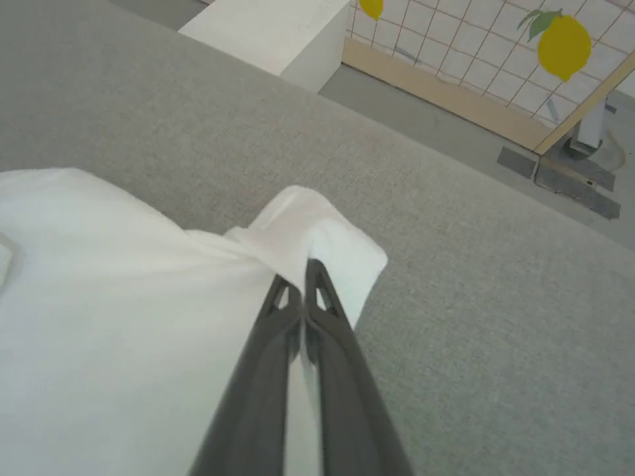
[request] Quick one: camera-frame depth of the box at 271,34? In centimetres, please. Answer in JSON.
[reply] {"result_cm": 58.6}
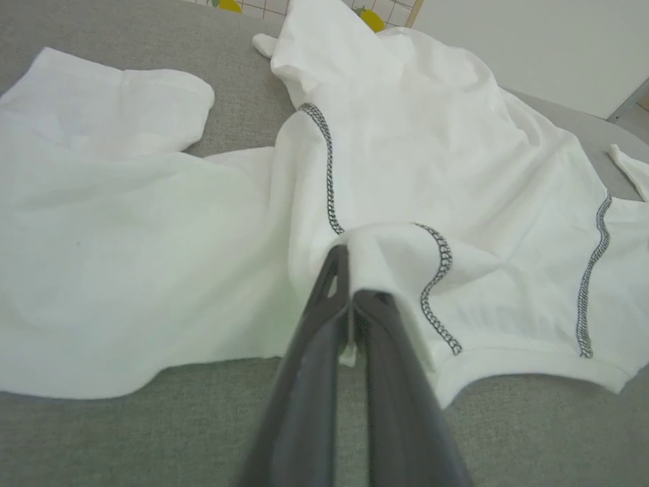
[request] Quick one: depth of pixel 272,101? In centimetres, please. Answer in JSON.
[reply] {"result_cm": 24.4}
